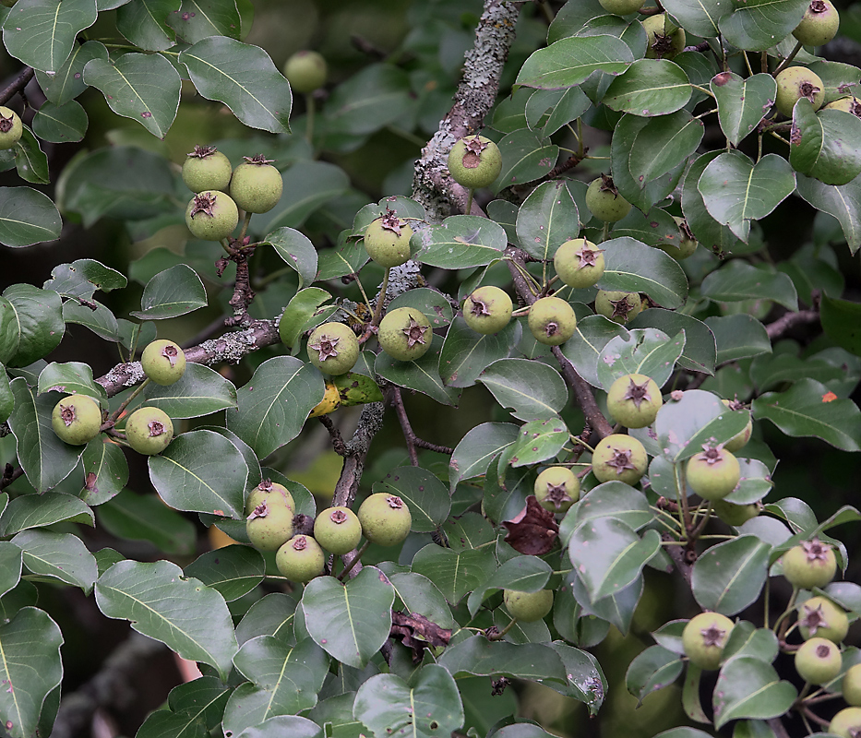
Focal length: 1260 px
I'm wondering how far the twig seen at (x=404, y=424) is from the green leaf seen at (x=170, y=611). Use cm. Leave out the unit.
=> 17.4
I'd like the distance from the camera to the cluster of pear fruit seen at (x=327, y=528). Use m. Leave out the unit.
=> 0.537
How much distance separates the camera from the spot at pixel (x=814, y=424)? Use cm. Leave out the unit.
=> 70.5
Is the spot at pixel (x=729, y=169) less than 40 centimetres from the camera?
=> Nope
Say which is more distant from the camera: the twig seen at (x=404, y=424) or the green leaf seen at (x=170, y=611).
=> twig
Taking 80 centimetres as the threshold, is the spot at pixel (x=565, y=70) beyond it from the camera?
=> Nope
